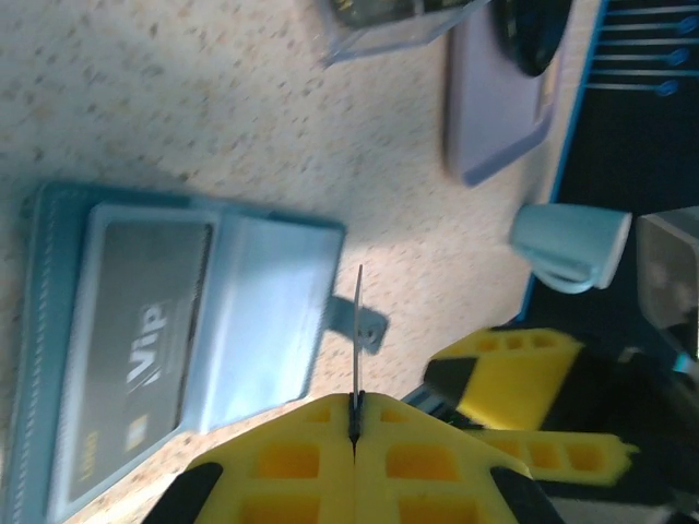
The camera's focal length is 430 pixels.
the card holder at column 251, row 272–the grey credit card at column 139, row 297 distance (millimeters) = 54
length of the grey credit card (millimeters) = 87
the grey credit card/the card holder at column 251, row 272 closer to camera = grey credit card
